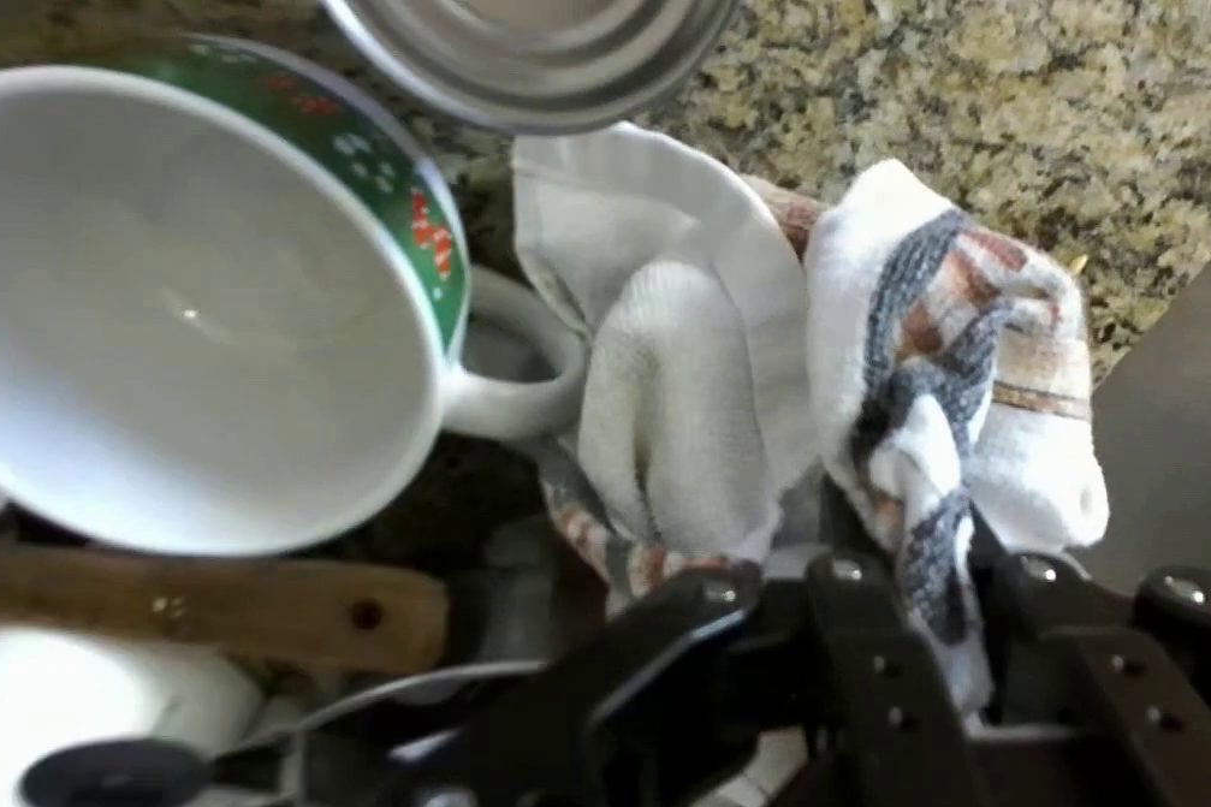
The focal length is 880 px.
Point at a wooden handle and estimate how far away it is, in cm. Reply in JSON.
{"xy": [321, 615], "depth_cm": 21.3}
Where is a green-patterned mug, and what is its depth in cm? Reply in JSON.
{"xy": [215, 280], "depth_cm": 26.2}
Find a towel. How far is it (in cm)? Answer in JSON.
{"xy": [846, 338], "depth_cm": 14.7}
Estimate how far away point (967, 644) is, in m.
0.135
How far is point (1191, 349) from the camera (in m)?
0.517
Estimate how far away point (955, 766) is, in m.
0.080
